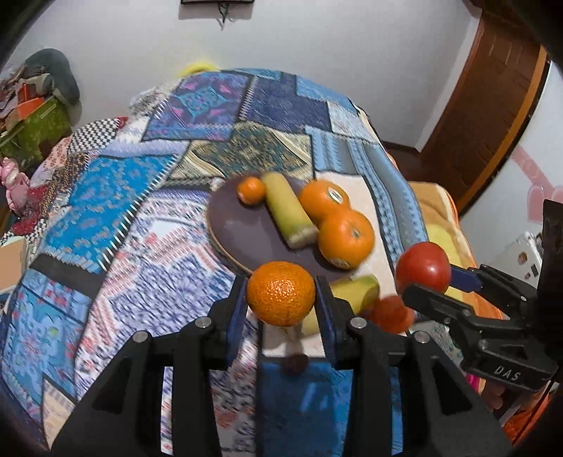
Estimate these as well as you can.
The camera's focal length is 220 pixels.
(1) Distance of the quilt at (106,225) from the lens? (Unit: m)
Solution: 0.205 meters.
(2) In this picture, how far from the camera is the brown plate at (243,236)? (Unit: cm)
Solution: 23.5 centimeters.
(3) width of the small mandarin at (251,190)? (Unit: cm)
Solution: 3.6 centimeters.
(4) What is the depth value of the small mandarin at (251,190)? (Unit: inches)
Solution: 10.1 inches.
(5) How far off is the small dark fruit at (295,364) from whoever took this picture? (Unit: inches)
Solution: 6.1 inches.
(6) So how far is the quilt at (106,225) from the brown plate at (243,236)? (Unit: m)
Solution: 0.181 meters.
